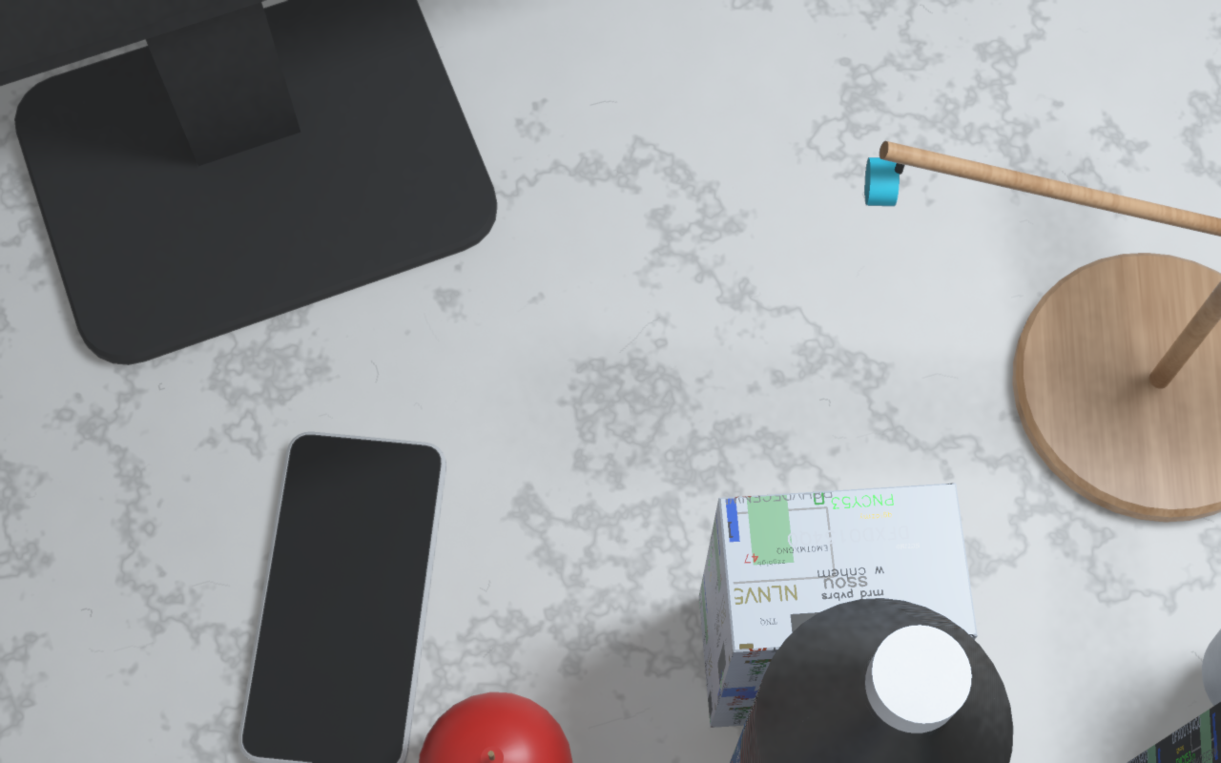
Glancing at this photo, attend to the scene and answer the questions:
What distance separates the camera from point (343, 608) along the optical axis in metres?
0.886

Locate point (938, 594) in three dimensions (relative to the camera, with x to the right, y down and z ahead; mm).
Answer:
(128, 83, 738)

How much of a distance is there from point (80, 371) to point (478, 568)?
0.736 feet

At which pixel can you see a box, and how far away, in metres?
(819, 569), 0.741 metres

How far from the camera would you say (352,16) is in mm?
1000

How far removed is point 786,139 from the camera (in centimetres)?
98.6

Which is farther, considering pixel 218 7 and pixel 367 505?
pixel 367 505

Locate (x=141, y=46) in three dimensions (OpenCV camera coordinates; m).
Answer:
(-0.250, -0.179, 1.004)

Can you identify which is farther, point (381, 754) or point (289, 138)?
point (289, 138)

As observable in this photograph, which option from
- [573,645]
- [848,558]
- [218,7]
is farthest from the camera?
[573,645]

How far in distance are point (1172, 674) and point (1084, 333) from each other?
0.171m

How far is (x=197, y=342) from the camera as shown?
3.082 ft

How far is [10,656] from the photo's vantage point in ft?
2.902

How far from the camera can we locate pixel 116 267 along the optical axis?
0.946 metres

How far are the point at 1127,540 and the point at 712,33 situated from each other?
342mm

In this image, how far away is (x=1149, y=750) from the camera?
2.389 ft

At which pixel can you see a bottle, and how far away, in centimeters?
(879, 692), 56.8 centimeters

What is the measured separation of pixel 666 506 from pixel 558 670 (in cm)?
9.6

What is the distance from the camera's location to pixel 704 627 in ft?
2.861
